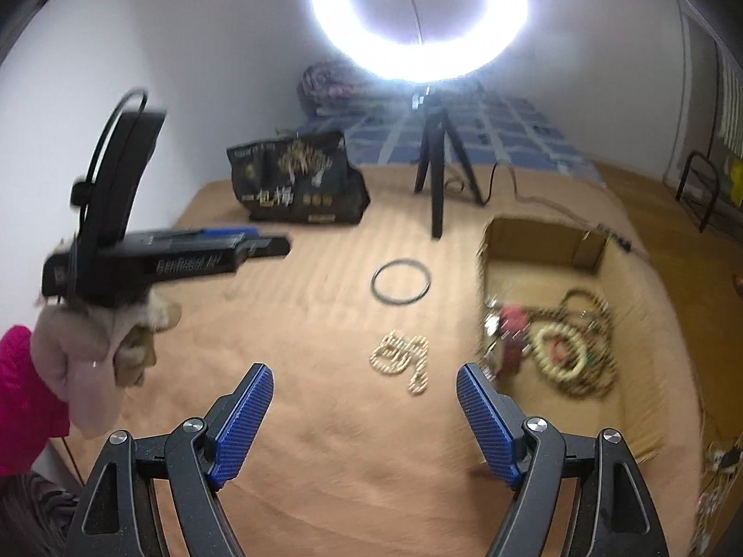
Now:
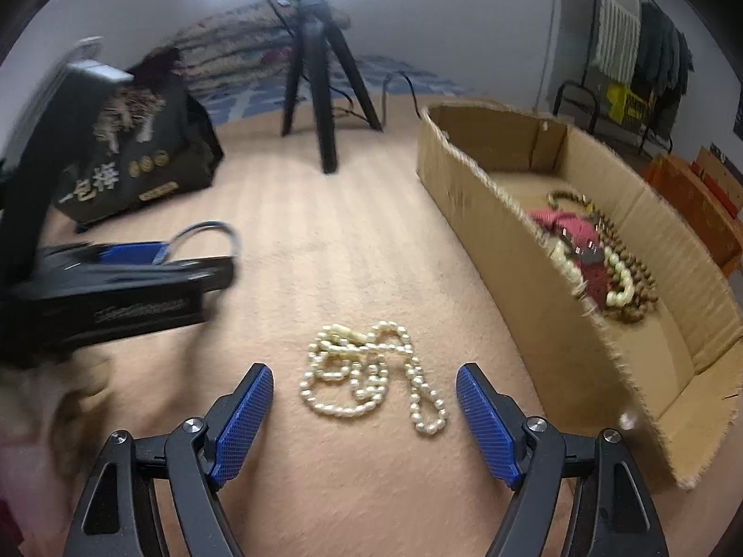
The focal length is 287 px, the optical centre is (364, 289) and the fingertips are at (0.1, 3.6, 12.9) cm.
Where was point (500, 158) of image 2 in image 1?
[544, 254]
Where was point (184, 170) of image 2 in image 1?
[341, 210]
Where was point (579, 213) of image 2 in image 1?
[581, 310]
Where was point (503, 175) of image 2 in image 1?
[542, 268]
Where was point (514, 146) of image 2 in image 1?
[557, 248]
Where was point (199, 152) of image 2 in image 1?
[353, 202]
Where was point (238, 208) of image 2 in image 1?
[371, 252]
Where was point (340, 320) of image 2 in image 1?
[399, 332]
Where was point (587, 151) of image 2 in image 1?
[613, 262]
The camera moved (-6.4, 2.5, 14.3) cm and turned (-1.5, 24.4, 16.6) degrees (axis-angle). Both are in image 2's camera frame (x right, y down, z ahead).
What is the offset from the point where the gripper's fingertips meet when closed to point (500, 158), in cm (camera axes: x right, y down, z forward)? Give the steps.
In image 1: (544, 254)
Lens distortion: too large to triangulate
Estimated depth ≈ 21.9 cm
Right of the camera ≈ 12.2 cm
Down from the camera ≈ -11.9 cm
Offset = (right, down, depth) - fingertips = (12.2, -11.9, 21.9) - (0.1, 3.6, 12.9) = (12.1, -15.5, 9.0) cm
Is that point where the fingertips would close? no
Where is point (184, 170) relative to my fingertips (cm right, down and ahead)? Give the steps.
In image 1: (341, 210)
Lens distortion: too large to triangulate
Estimated depth ≈ 21.7 cm
Right of the camera ≈ -17.2 cm
Down from the camera ≈ -11.5 cm
Offset = (right, down, depth) - fingertips = (-17.2, -11.5, 21.7) - (0.1, 3.6, 12.9) = (-17.3, -15.1, 8.8) cm
Is that point where the fingertips would close? no
